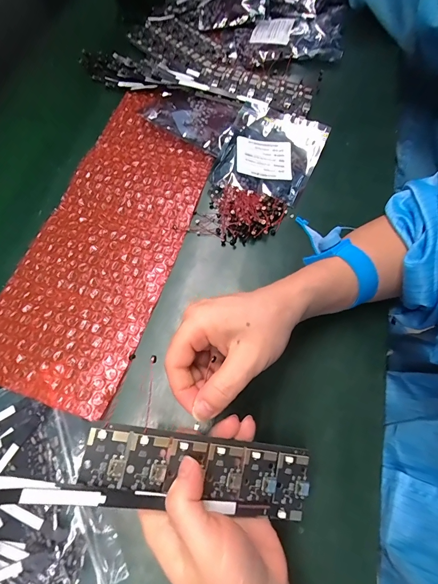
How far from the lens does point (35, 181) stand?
1.116 feet

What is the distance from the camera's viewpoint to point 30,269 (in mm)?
293

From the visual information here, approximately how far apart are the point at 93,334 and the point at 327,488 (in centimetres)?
21.8

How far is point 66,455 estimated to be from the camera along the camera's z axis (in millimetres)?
221

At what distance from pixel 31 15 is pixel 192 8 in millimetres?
1029

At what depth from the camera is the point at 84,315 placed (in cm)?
27.3

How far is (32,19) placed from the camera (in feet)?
3.560

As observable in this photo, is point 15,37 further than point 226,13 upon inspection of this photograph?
Yes

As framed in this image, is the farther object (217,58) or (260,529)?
(217,58)

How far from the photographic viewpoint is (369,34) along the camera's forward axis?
44.2 cm

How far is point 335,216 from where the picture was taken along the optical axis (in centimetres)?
31.9

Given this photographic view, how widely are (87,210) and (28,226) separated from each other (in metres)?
0.062

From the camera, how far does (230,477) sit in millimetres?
179

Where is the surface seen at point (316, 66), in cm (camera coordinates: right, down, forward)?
(13.0, -30.0, 41.2)

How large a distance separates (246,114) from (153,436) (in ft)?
1.089

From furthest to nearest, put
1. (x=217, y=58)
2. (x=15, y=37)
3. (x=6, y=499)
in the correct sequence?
(x=15, y=37)
(x=217, y=58)
(x=6, y=499)

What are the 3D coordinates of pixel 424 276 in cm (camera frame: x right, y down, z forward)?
(14.0, -1.0, 21.1)

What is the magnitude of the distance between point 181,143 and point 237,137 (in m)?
0.064

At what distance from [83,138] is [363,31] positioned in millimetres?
425

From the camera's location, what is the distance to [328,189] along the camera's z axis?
321 millimetres

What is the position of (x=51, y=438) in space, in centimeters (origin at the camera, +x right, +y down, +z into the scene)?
(-12.5, 11.0, 23.2)

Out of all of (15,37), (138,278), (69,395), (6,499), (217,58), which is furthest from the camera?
(15,37)

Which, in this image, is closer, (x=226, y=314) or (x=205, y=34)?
(x=226, y=314)
